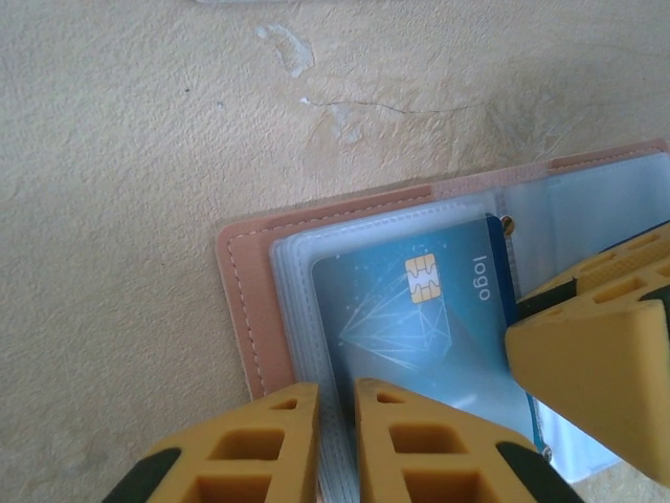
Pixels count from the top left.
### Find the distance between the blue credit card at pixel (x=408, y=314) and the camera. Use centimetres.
9.9 centimetres

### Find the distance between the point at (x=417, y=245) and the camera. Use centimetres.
10.0 centimetres

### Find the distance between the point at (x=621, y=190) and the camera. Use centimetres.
13.3 centimetres

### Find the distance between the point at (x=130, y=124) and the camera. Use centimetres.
8.8 centimetres

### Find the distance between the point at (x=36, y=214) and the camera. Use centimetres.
8.3 centimetres

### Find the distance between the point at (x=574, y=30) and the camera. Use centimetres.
13.1 centimetres

